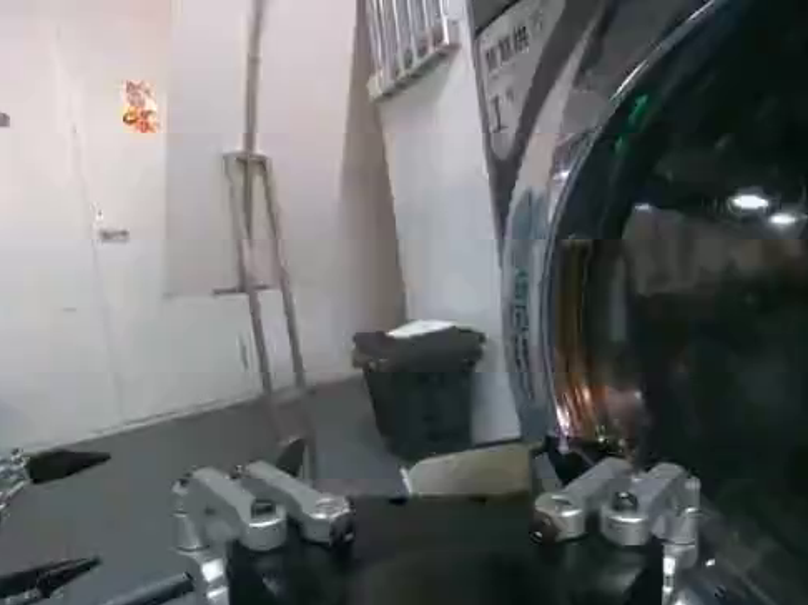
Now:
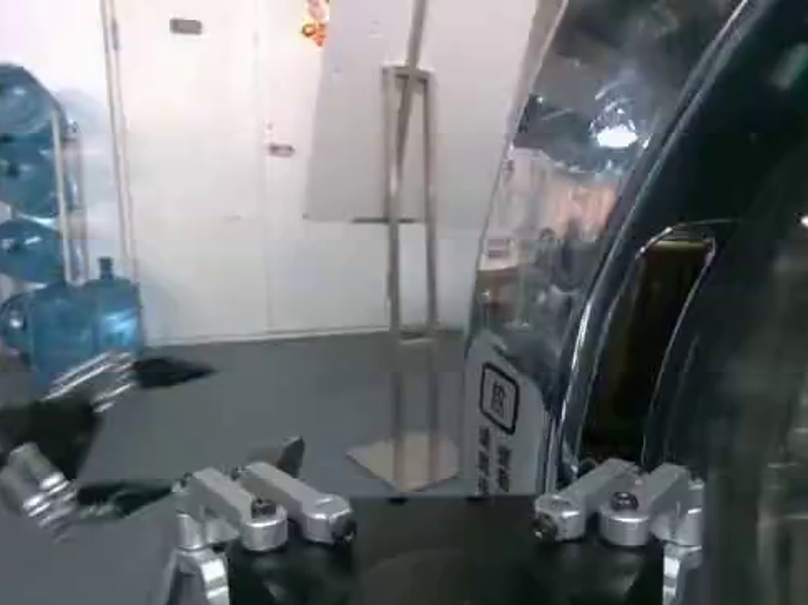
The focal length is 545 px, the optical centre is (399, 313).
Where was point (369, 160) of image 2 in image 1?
[221, 237]
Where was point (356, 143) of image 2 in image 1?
[207, 223]
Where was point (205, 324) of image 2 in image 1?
[47, 428]
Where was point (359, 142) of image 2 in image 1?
[210, 222]
